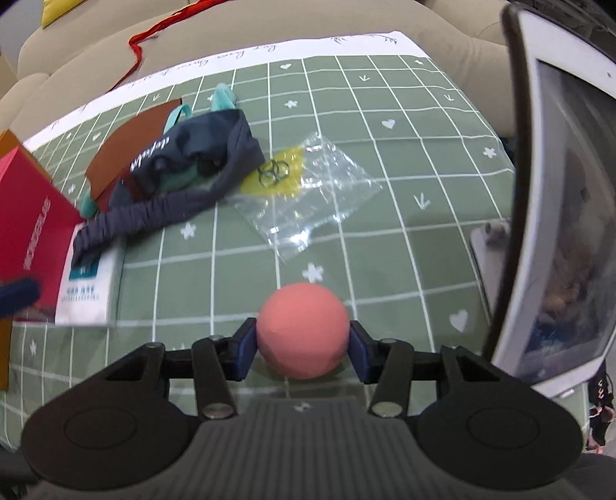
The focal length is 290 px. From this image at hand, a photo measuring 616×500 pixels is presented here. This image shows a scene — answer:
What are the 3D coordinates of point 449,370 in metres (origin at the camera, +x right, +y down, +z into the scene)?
(0.045, 0.035, 0.077)

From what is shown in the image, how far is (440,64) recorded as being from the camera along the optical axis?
1.375 feet

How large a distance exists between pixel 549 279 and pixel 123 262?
279 mm

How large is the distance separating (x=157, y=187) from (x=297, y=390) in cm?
17.8

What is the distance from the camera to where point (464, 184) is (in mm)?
212

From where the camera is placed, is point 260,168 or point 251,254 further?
point 260,168

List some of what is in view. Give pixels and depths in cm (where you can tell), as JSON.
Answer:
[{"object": "pink box", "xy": [27, 231]}, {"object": "navy headband", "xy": [185, 181], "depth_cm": 21.6}, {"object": "tablet", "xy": [558, 231]}, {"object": "green grid mat", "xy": [385, 246], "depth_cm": 19.4}, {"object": "pink ball", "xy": [303, 331], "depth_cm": 12.5}, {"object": "white tissue pack", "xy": [91, 285], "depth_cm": 18.1}]

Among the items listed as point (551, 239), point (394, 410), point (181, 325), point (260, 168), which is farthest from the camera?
point (260, 168)

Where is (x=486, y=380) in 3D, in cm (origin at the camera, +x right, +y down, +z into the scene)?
(5.8, 3.8, 7.2)

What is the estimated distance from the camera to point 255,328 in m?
0.135

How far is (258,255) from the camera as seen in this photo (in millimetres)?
199

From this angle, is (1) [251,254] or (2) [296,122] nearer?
(1) [251,254]

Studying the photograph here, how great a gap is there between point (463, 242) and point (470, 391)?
0.155 meters

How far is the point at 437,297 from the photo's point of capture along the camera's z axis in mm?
175

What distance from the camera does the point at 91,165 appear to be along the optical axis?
0.748 feet

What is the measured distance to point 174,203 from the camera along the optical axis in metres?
0.206

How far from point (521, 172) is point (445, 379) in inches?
2.98

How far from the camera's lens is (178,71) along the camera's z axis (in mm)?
349
